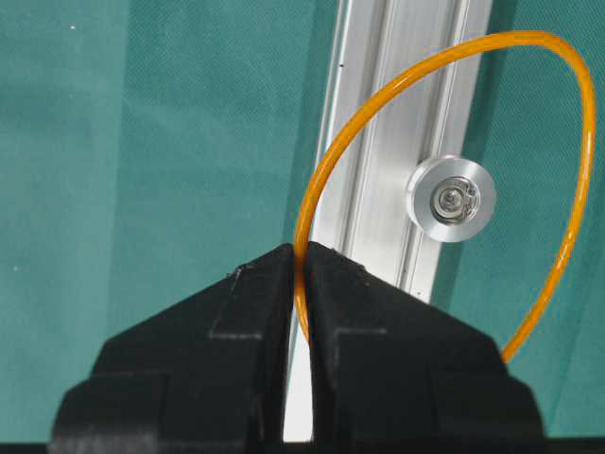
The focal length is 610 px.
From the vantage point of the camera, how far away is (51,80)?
263 millimetres

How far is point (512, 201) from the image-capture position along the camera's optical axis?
30.2 cm

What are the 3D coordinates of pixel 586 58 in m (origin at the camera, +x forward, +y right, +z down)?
(0.286, 0.134, -0.083)

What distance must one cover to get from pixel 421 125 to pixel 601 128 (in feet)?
0.333

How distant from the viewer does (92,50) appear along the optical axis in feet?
0.857

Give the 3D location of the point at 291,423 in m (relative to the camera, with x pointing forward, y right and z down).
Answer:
(0.302, -0.003, 0.092)

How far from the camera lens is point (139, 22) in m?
0.260

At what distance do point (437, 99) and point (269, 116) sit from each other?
7.4 cm

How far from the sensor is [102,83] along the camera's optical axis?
0.871ft

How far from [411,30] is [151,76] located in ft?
0.368

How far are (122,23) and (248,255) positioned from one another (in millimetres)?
117

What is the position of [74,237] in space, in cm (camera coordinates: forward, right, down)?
(28.4, -10.4, 0.1)

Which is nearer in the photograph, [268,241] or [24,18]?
[24,18]

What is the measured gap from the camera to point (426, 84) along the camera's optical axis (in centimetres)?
25.5

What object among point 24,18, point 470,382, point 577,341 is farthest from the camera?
point 577,341

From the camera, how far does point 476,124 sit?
28.9 centimetres

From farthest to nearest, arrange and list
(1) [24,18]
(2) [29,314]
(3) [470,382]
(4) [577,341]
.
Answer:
(4) [577,341] > (2) [29,314] > (1) [24,18] > (3) [470,382]

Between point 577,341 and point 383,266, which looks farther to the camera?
point 577,341

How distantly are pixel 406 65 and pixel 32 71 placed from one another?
158 millimetres

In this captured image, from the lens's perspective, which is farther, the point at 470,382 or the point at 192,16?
the point at 192,16

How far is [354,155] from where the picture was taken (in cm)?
26.1

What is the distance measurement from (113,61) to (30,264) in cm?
10.2

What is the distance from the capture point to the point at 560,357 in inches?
13.10
